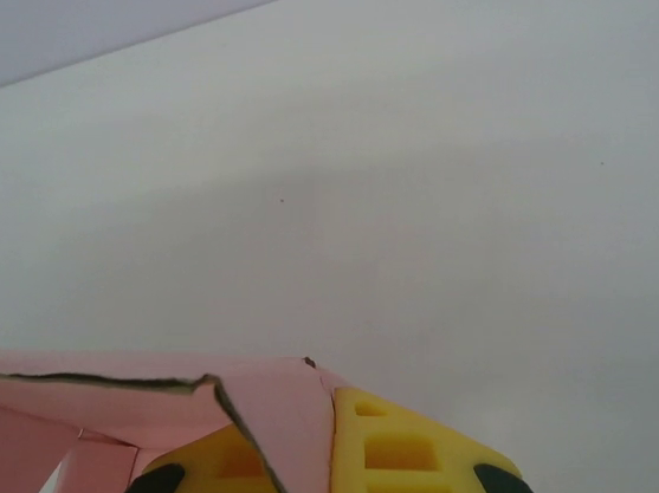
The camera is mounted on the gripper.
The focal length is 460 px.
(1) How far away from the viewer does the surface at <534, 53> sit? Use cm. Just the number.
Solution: 27.8
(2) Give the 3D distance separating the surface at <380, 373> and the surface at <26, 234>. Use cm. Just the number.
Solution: 29.5
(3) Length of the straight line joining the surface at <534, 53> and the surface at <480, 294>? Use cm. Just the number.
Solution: 16.1
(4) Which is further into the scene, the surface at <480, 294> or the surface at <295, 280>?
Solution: surface at <295, 280>
